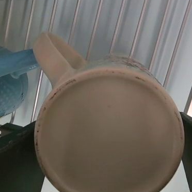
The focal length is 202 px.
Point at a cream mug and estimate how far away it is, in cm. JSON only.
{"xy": [110, 143], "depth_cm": 10.5}
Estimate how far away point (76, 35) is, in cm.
25.9
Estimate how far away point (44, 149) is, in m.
0.101
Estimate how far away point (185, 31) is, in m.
0.264
